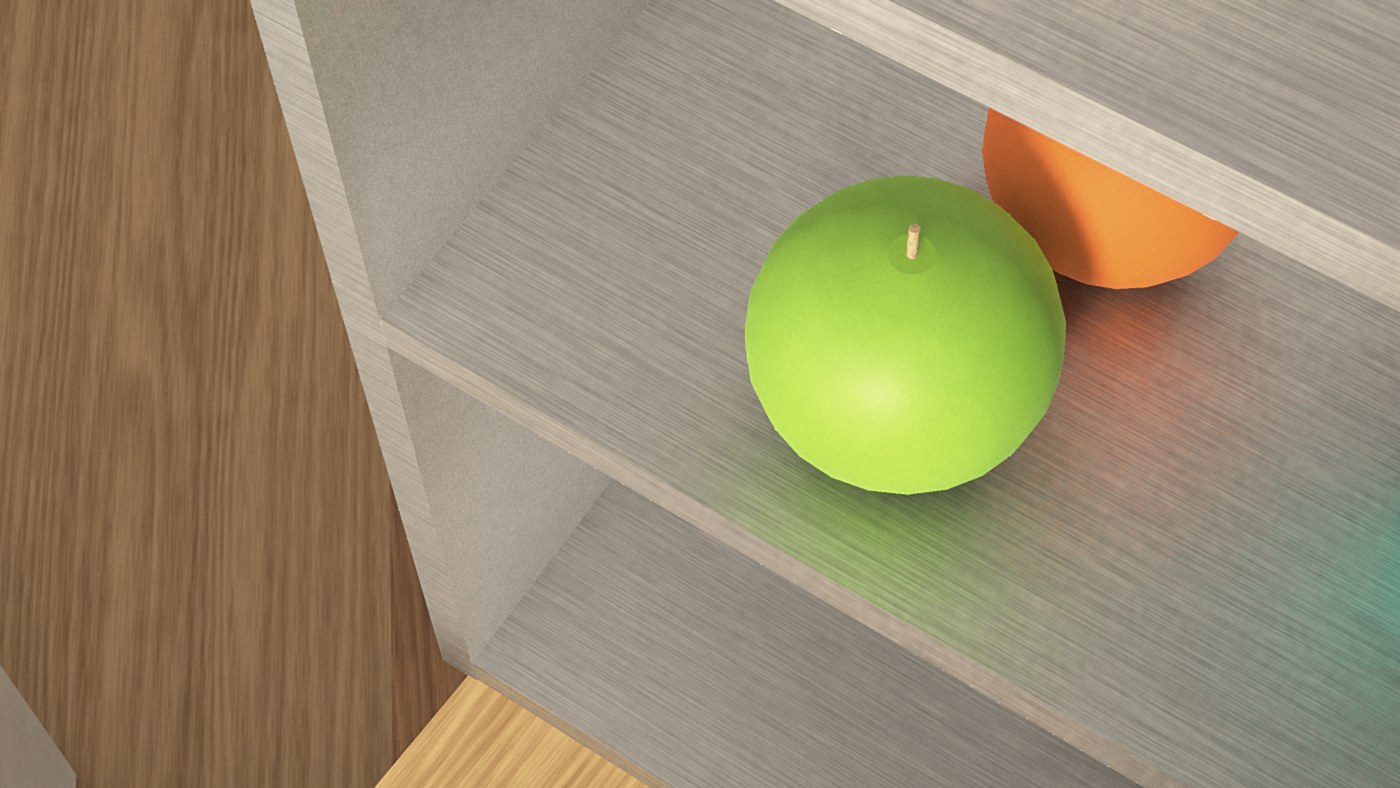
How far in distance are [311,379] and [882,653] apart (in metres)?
1.17

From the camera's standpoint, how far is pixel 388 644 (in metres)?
1.78

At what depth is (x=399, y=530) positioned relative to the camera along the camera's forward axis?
0.83 meters

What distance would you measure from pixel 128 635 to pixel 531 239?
1.25 meters

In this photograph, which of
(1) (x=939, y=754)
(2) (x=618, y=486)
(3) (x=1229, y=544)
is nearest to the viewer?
(3) (x=1229, y=544)

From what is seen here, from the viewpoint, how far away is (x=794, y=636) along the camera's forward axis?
0.79 metres

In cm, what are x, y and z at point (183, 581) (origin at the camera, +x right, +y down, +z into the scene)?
(-39.2, 14.2, 180.9)

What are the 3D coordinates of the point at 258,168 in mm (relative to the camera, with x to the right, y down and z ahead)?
(-371, -189, 2001)

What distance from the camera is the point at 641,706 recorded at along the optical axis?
78.2cm

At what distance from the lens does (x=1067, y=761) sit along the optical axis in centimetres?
76.9

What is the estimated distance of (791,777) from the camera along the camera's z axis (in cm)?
76.8

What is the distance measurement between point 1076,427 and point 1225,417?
0.04 metres

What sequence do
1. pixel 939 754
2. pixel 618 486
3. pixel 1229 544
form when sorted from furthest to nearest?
pixel 618 486, pixel 939 754, pixel 1229 544

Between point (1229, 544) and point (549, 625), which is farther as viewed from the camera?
point (549, 625)

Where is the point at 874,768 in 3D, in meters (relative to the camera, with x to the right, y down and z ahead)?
(0.056, 0.121, 0.769)

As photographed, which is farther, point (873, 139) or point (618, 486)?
point (618, 486)

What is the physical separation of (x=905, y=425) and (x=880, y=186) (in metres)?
0.06

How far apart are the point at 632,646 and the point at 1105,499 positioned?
25.7 centimetres

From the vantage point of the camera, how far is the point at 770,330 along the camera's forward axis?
53.9cm

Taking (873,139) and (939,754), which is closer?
(873,139)

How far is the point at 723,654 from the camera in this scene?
79.0cm

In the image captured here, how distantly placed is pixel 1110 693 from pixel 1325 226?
0.703ft

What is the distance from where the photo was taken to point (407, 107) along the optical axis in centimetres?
56.1
